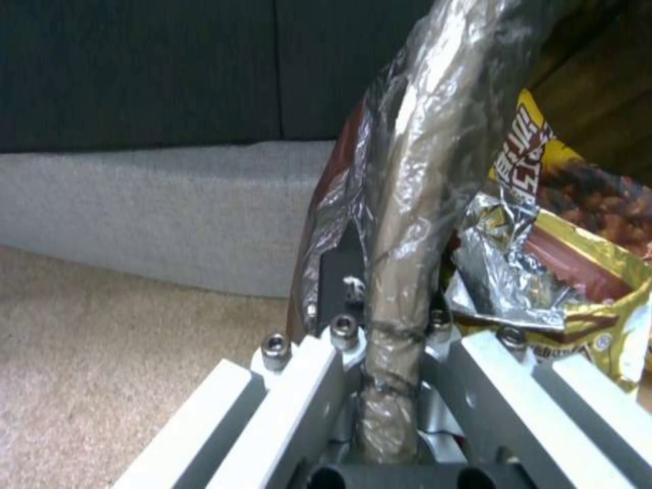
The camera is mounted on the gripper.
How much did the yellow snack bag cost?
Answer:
Can't tell from the photo.
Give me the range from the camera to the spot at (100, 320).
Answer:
17.2 in
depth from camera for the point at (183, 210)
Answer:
14.2 in
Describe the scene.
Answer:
A metal gripper reaches down toward a cluster of crinkled plastic and foil packaging, with a long piece of clear plastic wrap rising from between its jaws. Beige carpet and a grey fabric-like surface are on the left, with a dark panel above them. An opened, shiny yellow package lies on the right.
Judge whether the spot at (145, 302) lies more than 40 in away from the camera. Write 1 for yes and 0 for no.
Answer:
0
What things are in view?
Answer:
A metal gripper with bolts, crinkled clear plastic, an opened yellow foil package, beige carpet, a grey surface and a dark panel.
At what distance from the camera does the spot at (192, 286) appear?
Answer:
18.3 in
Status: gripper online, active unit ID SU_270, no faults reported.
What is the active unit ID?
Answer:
The active unit ID is SU_270.
